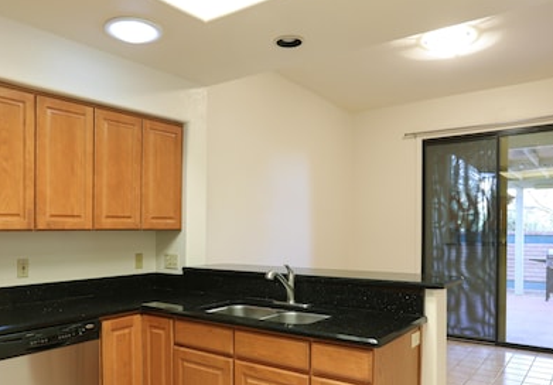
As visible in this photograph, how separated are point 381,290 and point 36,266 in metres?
2.07

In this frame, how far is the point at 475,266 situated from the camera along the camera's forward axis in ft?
16.9

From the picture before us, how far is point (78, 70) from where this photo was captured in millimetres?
2637

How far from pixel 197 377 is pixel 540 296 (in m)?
4.17

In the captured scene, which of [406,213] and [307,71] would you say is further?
[406,213]

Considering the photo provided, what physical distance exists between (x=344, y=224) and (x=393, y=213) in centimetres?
63

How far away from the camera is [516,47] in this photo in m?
4.01

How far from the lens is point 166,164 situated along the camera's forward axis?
319 centimetres

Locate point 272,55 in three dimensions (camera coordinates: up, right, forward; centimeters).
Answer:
(84, -3, 289)

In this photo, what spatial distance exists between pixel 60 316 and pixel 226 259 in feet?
5.81

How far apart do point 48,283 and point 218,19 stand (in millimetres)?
1875

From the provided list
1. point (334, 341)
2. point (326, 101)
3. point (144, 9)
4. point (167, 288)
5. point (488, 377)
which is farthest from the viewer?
point (326, 101)

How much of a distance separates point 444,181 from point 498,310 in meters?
1.57

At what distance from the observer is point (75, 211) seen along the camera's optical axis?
8.56 feet

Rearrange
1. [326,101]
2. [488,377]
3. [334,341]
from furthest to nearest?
[326,101]
[488,377]
[334,341]

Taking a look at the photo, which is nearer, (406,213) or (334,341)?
(334,341)

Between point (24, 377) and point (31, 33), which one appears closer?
point (24, 377)

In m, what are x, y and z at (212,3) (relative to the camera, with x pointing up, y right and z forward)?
(0.97, -0.33, 2.40)

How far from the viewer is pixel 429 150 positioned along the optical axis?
557 centimetres

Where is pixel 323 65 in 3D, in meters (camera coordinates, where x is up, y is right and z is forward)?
(1.19, 0.44, 4.43)

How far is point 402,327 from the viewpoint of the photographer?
2.01m

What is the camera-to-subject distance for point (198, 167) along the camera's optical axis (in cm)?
340

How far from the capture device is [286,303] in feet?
8.61
